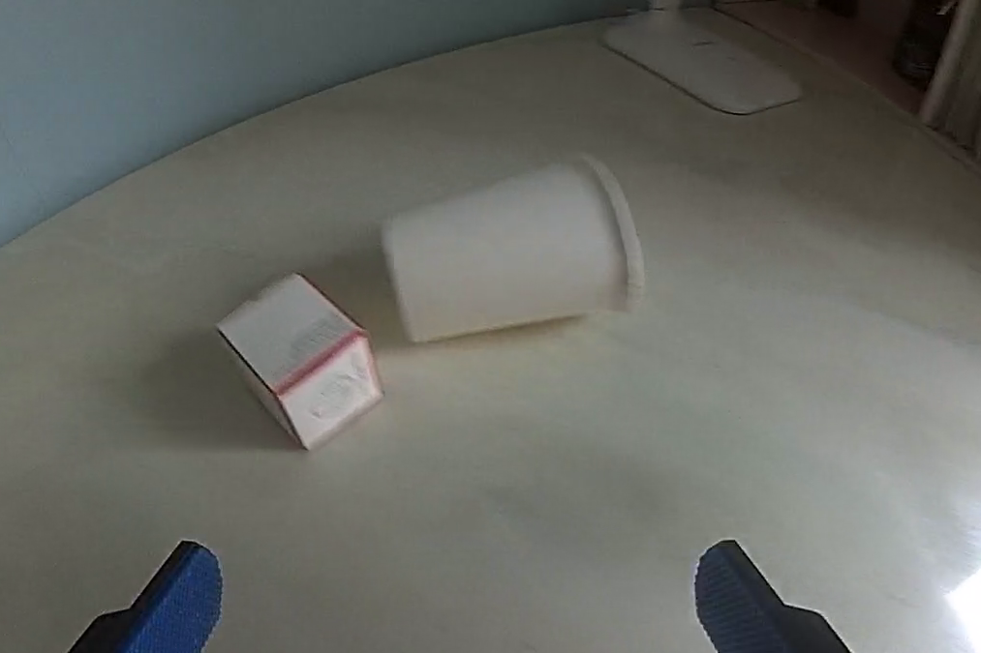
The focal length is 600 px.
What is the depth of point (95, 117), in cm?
30.5
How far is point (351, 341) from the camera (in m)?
0.191
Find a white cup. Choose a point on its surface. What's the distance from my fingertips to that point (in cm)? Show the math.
Where the fingertips would meet: at (457, 548), depth ~ 13.1 cm
White cup: at (539, 245), depth ~ 19.8 cm
Ahead = object depth - fingertip depth = 19.8 - 13.1 = 6.7 cm
Right of the fingertips ~ 2.8 cm
Down from the fingertips ~ -8.5 cm
Straight-line distance = sqrt(ahead**2 + right**2 + down**2) = sqrt(6.7**2 + 2.8**2 + (-8.5)**2) = 11.2 cm
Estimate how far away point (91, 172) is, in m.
0.328
